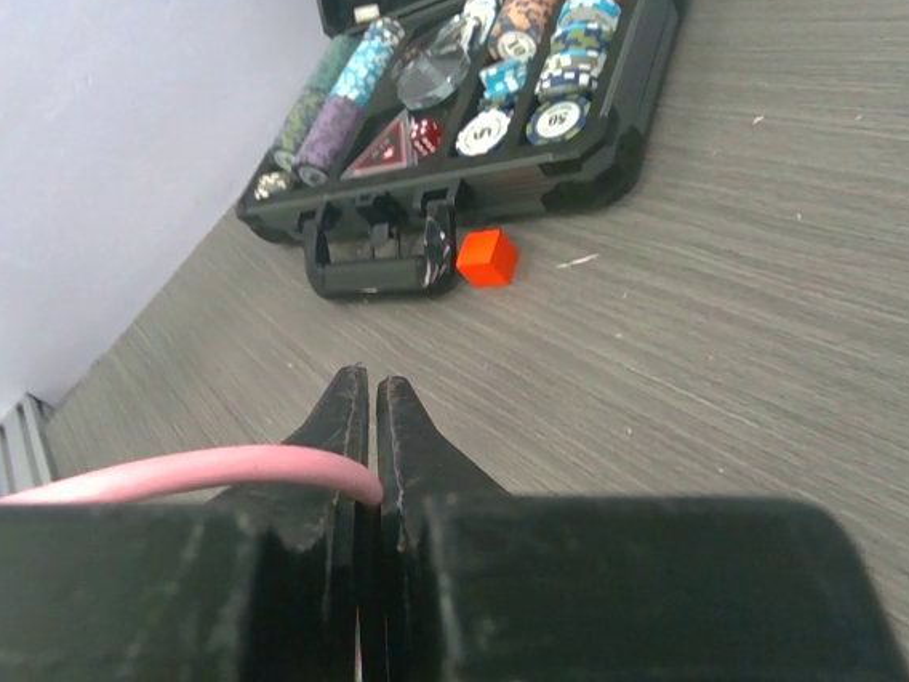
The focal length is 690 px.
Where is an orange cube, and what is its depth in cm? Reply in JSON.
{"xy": [485, 261], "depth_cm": 40.9}
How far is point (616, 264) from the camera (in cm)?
37.9
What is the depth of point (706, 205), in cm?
36.6
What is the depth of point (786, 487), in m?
0.268
